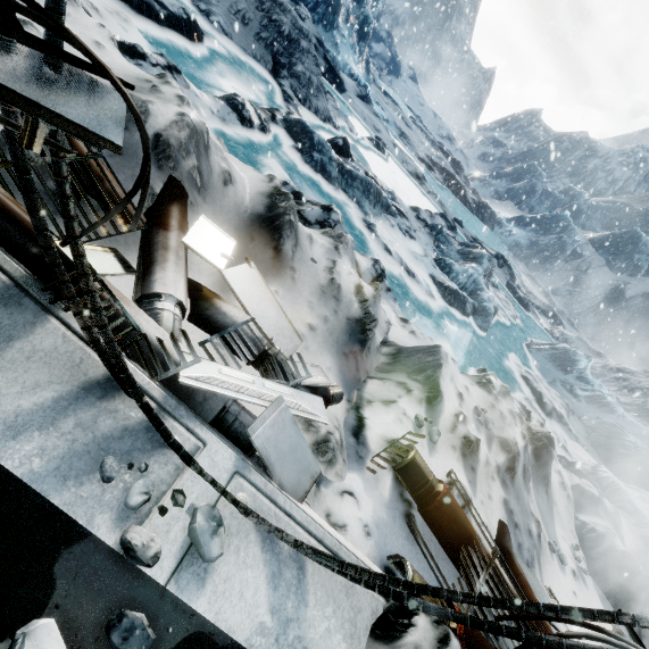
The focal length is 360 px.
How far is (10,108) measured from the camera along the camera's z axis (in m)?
1.05

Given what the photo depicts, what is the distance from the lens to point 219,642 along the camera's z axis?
127 cm

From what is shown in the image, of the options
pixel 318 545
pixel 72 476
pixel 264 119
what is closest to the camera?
pixel 72 476

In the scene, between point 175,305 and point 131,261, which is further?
point 131,261

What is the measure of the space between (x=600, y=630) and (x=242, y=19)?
47.4ft

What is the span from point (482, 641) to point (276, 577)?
4.07 ft

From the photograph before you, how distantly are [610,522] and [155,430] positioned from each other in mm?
7145

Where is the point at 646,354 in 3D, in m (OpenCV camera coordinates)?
(31.58, 2.97, 35.79)

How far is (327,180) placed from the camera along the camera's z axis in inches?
357

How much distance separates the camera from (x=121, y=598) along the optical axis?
1159mm

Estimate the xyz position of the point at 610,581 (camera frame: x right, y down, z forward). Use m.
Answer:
(3.75, 3.38, 4.66)

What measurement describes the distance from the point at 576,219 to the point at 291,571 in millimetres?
61970

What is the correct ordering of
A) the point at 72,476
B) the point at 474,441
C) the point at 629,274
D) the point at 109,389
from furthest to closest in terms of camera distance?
the point at 629,274 → the point at 474,441 → the point at 109,389 → the point at 72,476

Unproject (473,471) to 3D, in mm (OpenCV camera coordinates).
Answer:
(1457, 1442, 3518)

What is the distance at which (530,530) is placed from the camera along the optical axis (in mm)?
3736

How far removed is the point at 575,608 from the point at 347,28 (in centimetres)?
3007

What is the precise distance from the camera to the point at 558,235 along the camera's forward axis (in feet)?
125

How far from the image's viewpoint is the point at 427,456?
3257 millimetres

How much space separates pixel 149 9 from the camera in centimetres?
721

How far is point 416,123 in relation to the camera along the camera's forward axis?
41.6m

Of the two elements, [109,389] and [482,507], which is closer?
[109,389]

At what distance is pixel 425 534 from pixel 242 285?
2.29 meters

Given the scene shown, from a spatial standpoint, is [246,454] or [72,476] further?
[246,454]
